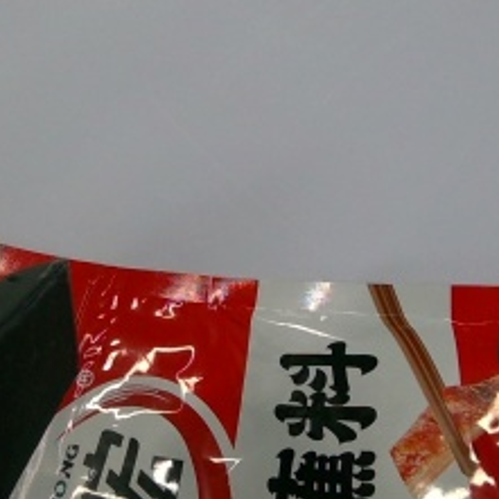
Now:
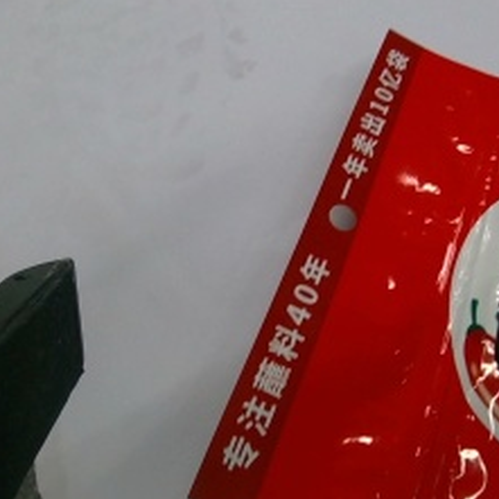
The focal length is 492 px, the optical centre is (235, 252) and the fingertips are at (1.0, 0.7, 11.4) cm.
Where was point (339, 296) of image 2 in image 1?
out of view
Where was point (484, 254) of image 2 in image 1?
[31, 485]
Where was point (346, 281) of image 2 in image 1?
out of view
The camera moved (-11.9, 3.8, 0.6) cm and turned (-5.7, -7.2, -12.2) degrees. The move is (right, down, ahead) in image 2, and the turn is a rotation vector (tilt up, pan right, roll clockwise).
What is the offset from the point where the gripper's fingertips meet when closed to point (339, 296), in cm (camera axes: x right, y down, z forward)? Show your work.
In image 1: out of view, so can't triangulate
Depth ≈ 12.5 cm
Right of the camera = (x − centre x) × depth / focal length = (339 − 235) × 12.5 / 492 = 2.6 cm
Down from the camera = (y − centre y) × depth / focal length = (296 − 252) × 12.5 / 492 = 1.1 cm
From the fingertips = (right, down, depth) − fingertips = (2.6, 1.1, 12.5) − (1.0, 0.7, 11.4) = (1.6, 0.4, 1.1) cm
Is that point where the fingertips would close? maybe
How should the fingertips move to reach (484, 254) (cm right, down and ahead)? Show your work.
In image 1: (31, 485)
Lens distortion: small
Without the rotation = (31, 485) rotated by (5.7, 7.2, 12.2) degrees = (70, 381)
Disparity in x = 70 − 484 = -414 px
Pixels from centre = 70 − 235 = -165 px
Depth = (focal length × move right − pixels from centre × move ahead) / disparity = (492 × (-11.9) − (-165) × 0.6) / (-414) = (-5854.8 − (-99)) / (-414) = -5755.8 / (-414) = 13.9 cm
Right of the camera = (x − centre x) × depth / focal length = (484 − 235) × 13.9 / 492 = 7.0 cm
Down from the camera = (y − centre y) × depth / focal length = (254 − 252) × 13.9 / 492 = 0.1 cm
From the fingertips = (right, down, depth) − fingertips = (7.0, 0.1, 13.9) − (1.0, 0.7, 11.4) = (6.0, -0.6, 2.5) cm
Is that point where the fingertips would close? no
